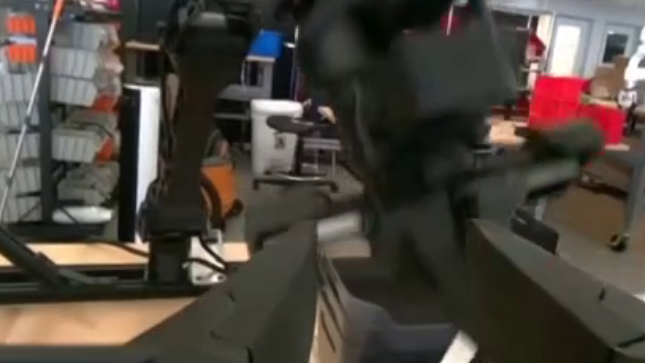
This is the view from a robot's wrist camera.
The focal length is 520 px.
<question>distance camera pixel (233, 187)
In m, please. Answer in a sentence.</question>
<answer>I'd estimate 3.237m.</answer>
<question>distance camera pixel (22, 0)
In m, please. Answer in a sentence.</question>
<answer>I'd estimate 2.084m.</answer>
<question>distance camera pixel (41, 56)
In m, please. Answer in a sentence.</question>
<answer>I'd estimate 2.129m.</answer>
